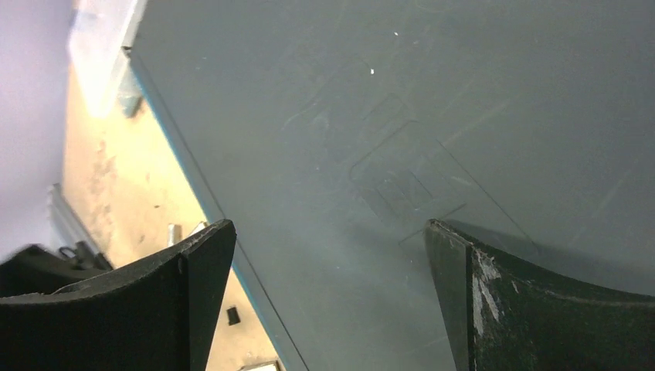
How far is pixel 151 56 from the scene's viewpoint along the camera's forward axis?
0.309m

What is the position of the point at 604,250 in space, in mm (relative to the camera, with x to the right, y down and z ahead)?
(93, 21, 113)

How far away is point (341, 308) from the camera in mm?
184

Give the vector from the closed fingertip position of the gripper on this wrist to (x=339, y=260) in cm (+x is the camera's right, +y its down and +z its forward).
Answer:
(0.5, 1.2, 3.6)

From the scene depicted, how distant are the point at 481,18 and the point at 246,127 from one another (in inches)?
6.05

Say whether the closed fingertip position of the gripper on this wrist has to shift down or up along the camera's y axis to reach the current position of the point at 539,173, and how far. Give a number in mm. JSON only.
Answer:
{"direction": "up", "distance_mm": 32}

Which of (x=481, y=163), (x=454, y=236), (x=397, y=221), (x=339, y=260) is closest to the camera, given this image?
(x=454, y=236)

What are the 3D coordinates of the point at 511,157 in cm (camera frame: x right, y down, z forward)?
(6.9, -1.3, 13.0)

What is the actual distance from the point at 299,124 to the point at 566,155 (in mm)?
133

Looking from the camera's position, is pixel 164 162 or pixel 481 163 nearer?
pixel 481 163

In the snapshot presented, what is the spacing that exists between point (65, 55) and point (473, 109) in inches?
28.81

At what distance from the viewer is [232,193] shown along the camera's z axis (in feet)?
0.787

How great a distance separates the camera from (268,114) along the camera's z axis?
0.703 ft

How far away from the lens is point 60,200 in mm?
665

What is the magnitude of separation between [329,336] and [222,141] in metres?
0.152

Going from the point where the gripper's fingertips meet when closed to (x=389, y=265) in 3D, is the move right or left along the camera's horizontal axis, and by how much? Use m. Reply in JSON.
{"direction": "right", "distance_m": 0.029}

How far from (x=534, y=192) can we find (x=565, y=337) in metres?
0.078

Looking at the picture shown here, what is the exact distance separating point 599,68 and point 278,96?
0.520 feet

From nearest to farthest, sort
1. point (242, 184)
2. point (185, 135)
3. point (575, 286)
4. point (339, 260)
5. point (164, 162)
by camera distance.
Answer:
point (575, 286)
point (339, 260)
point (242, 184)
point (185, 135)
point (164, 162)

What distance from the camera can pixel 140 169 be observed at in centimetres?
42.9

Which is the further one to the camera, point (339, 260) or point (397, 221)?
point (339, 260)

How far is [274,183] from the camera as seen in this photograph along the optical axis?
0.213 metres

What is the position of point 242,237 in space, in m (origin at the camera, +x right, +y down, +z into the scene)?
(-0.064, 0.033, 0.236)

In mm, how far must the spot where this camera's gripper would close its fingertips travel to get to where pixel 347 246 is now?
33

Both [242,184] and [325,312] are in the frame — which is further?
[242,184]

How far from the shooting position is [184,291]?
98 mm

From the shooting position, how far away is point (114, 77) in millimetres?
372
